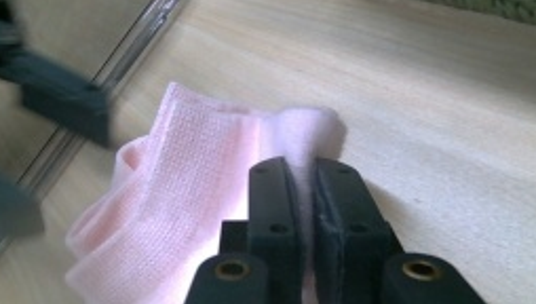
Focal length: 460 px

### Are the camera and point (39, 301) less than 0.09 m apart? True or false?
False.

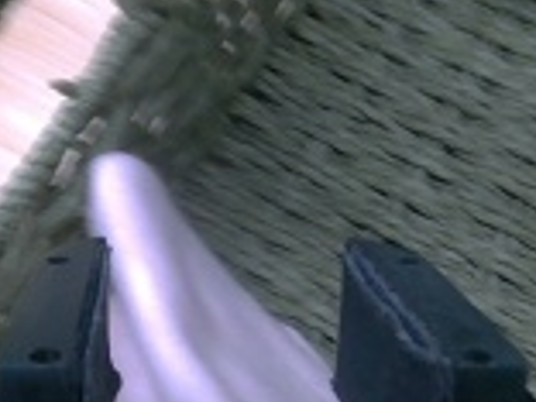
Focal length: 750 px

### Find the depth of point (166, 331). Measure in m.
0.114 m.

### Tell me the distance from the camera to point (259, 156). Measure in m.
0.205 m.

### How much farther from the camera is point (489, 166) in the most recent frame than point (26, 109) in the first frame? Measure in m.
0.036 m.

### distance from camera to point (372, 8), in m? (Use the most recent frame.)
0.215 m.

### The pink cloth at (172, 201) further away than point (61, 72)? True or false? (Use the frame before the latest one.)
False.

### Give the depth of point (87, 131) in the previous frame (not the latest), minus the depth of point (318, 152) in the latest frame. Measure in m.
-0.047 m.

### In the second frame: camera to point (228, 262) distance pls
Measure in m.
0.196 m.

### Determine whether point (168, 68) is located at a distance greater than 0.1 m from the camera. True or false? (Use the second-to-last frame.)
True.

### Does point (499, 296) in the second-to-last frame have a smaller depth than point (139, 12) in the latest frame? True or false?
True.

